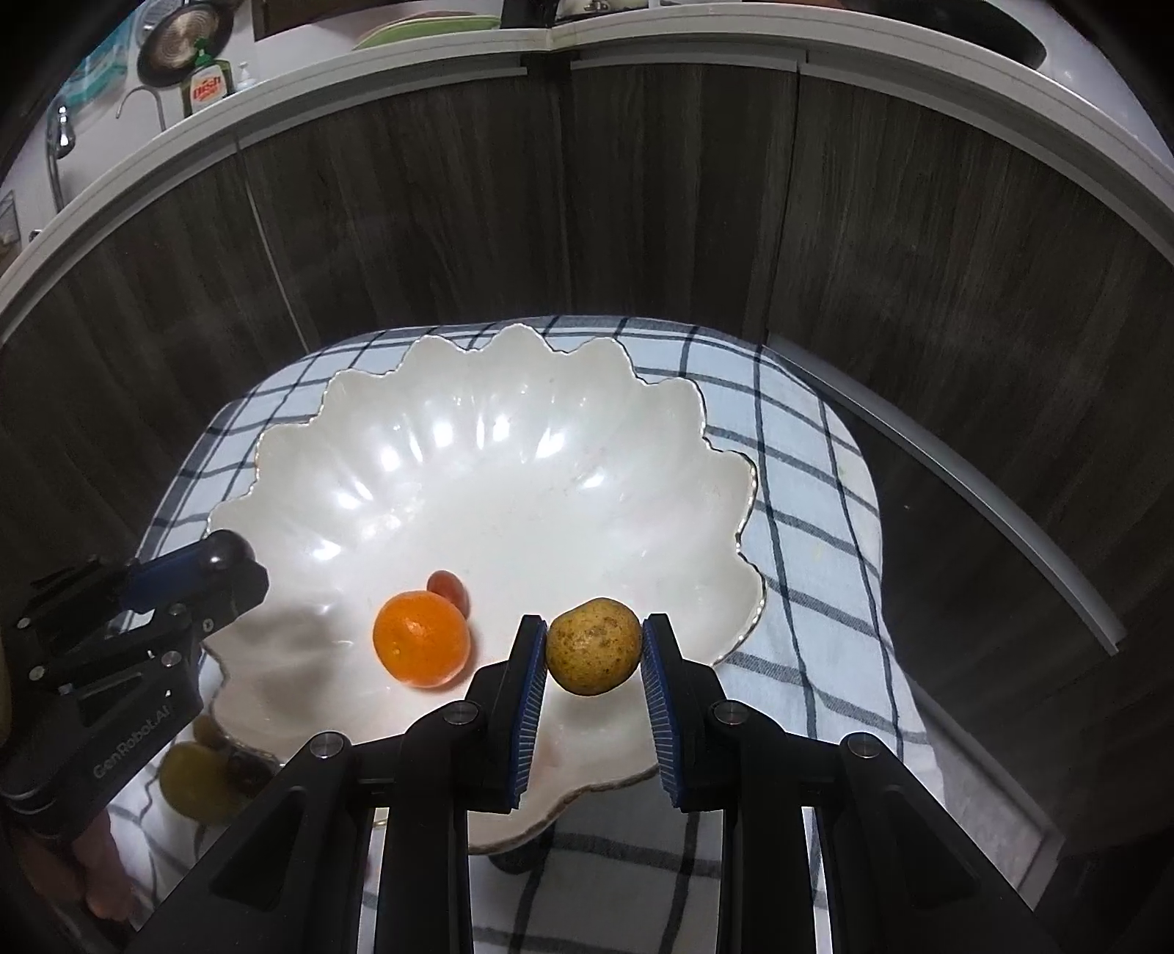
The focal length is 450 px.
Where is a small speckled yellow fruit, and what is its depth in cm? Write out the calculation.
Pixel: (593, 643)
Edges: (576, 607), (614, 688)
Size in the image = √((614 - 576)² + (688 - 607)²) = 89 px
Physical size ≈ 2.3 cm
Distance = focal length · physical size / size in the image = 450 · 2.3 / 89 = 11.6 cm
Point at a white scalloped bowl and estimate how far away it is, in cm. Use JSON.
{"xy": [515, 465], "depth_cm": 28.1}
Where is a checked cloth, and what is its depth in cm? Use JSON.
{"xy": [629, 869], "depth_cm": 14.5}
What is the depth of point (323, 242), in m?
0.418
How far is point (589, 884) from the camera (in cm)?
14.1
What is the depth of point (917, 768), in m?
0.151
